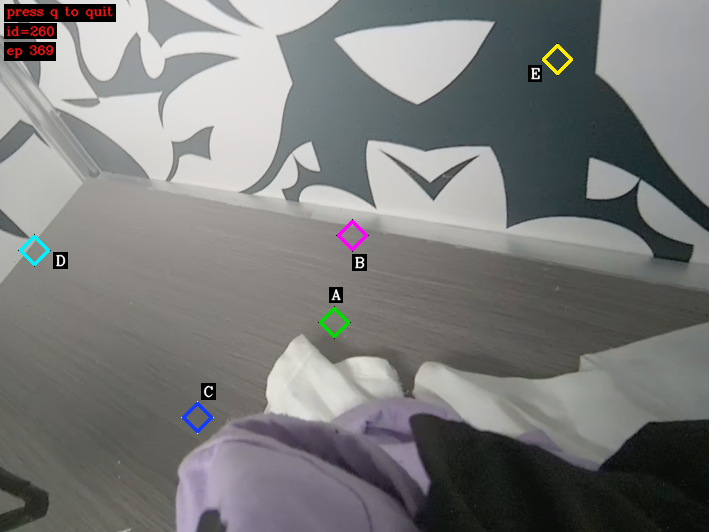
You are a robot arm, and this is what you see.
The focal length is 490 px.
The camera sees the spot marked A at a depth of 43.7 centimeters.
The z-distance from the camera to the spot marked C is 41.2 centimeters.
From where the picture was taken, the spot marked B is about 49.2 centimeters away.
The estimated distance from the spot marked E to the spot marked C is 36.6 centimeters.
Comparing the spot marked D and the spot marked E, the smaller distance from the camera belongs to the spot marked E.
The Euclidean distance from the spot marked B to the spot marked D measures 49.3 centimeters.
